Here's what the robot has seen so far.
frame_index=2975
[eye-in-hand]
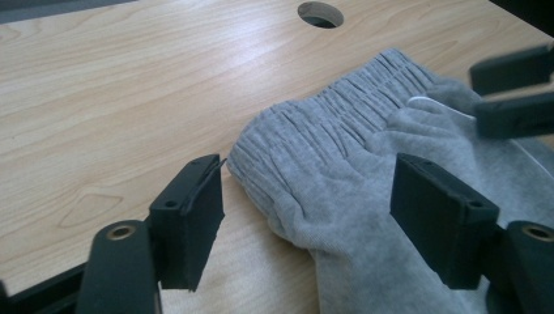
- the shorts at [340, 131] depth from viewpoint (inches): 6.7
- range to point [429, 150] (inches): 6.4
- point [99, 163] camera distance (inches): 6.5
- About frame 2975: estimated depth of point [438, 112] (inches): 7.1
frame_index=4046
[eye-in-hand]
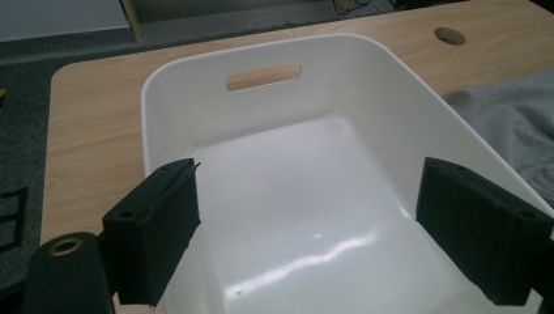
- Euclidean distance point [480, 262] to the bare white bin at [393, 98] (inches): 7.7
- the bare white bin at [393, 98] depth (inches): 9.6
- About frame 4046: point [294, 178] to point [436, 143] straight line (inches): 4.8
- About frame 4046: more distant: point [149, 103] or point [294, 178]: point [294, 178]
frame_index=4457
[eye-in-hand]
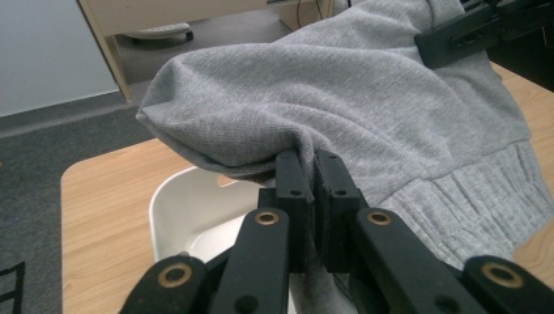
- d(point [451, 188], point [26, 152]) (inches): 60.4
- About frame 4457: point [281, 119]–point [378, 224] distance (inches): 2.3
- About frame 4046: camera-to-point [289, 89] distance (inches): 10.8
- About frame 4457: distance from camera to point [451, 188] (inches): 5.9
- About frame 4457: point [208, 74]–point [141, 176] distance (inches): 11.4
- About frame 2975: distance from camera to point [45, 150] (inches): 6.5
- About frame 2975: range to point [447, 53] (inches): 11.3
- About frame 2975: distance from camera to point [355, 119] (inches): 7.1
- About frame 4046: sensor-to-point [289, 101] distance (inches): 11.2
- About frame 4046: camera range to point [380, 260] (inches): 9.1
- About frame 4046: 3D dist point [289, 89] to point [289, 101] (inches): 0.6
